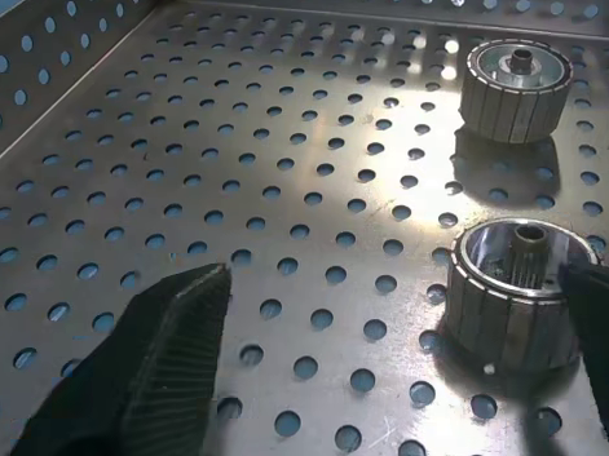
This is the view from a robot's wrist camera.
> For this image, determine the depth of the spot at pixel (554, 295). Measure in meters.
It's about 0.105 m away.
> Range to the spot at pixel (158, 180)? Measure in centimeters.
The spot at pixel (158, 180) sits about 18.0 cm away.
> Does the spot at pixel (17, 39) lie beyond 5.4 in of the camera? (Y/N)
Y
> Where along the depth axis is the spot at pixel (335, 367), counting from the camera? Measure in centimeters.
I'd say 12.7 cm.
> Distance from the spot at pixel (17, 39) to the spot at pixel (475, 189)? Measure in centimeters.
About 17.7 cm.
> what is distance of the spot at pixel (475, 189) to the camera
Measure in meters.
It's about 0.166 m away.
